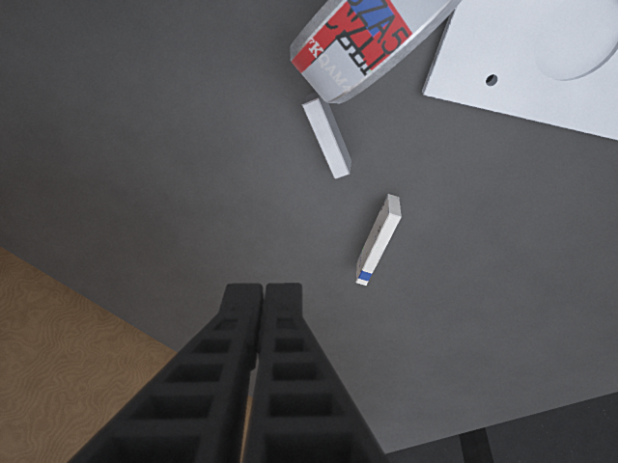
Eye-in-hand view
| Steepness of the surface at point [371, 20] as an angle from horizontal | 1 deg |
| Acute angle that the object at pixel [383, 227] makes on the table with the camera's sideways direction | 76 deg |
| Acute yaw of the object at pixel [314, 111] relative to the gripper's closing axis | 65 deg |
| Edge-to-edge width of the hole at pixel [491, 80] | 6mm |
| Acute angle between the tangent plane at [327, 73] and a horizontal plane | 39 deg |
